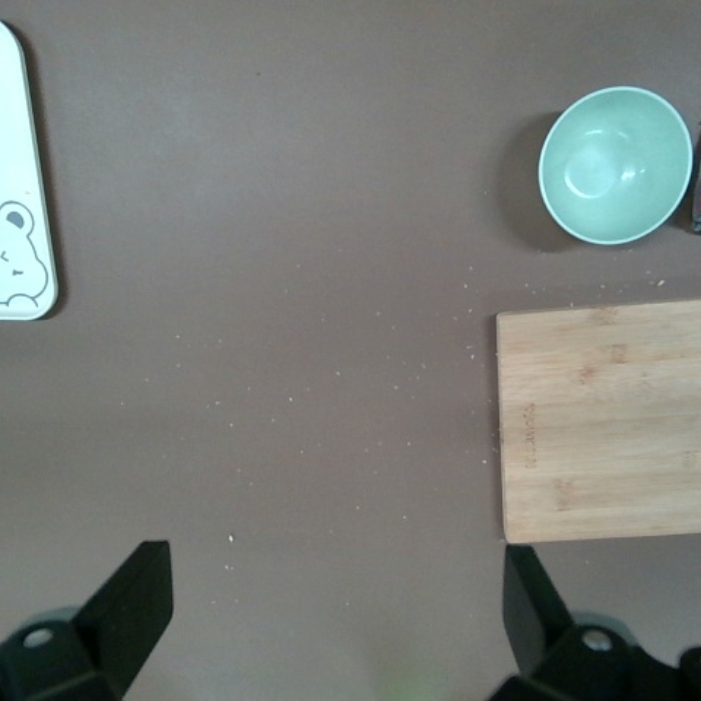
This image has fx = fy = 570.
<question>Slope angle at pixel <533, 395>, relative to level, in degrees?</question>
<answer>1</answer>
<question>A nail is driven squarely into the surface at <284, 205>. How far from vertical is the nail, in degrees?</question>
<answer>0</answer>
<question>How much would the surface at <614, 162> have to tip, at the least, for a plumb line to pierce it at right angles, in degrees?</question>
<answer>17</answer>
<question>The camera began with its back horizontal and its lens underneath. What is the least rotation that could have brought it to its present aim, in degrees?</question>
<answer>15</answer>
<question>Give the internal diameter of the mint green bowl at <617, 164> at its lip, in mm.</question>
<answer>108</answer>
